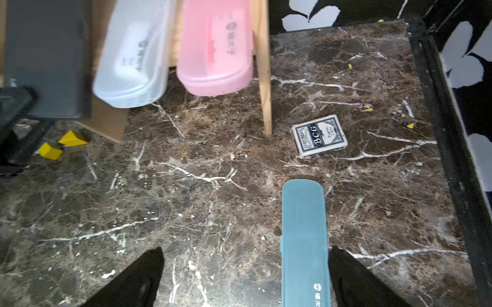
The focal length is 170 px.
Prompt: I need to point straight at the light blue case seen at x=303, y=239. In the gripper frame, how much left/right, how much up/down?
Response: 10.2 centimetres right, 16.3 centimetres down.

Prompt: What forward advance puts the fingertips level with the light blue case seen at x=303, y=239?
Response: 14.7 centimetres.

